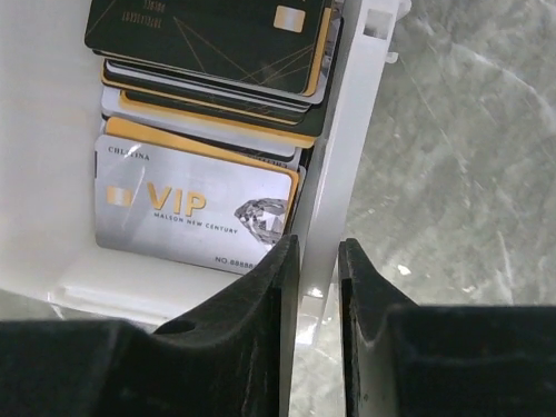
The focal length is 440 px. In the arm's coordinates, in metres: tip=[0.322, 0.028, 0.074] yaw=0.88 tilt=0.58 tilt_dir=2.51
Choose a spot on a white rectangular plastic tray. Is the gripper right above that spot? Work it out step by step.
White rectangular plastic tray: pixel (36, 73)
Going straight down, the gripper lands at: (328, 243)
Gap right in the image ≈ -0.108 m
Gap up in the image ≈ 0.055 m
Image right, in the arm's axes = (cos(yaw), sin(yaw)) = (cos(0.88), sin(0.88)) = (0.637, 0.771)
Image up, in the arm's axes = (-sin(yaw), cos(yaw)) = (-0.771, 0.637)
Move = gap right × image right + gap up × image up = -0.108 × (0.637, 0.771) + 0.055 × (-0.771, 0.637) = (-0.111, -0.048) m
Target = tip + move = (0.322, 0.028) + (-0.111, -0.048) = (0.211, -0.020) m
Distance to move = √((-0.111)² + (-0.048)²) = 0.121 m
Lined up (within 0.02 m)? 0.121 ≥ 0.02, so no
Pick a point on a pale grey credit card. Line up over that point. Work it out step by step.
Pale grey credit card: pixel (167, 202)
Going straight down, the gripper lands at: (328, 243)
Gap right in the image ≈ -0.073 m
Gap up in the image ≈ -0.001 m
Image right, in the arm's axes = (cos(yaw), sin(yaw)) = (cos(0.88), sin(0.88)) = (0.637, 0.771)
Image up, in the arm's axes = (-sin(yaw), cos(yaw)) = (-0.771, 0.637)
Move = gap right × image right + gap up × image up = -0.073 × (0.637, 0.771) + (-0.001) × (-0.771, 0.637) = (-0.046, -0.057) m
Target = tip + move = (0.322, 0.028) + (-0.046, -0.057) = (0.276, -0.029) m
Distance to move = √((-0.046)² + (-0.057)²) = 0.073 m
Lined up to begin with (within 0.02 m)? 0.073 ≥ 0.02, so no
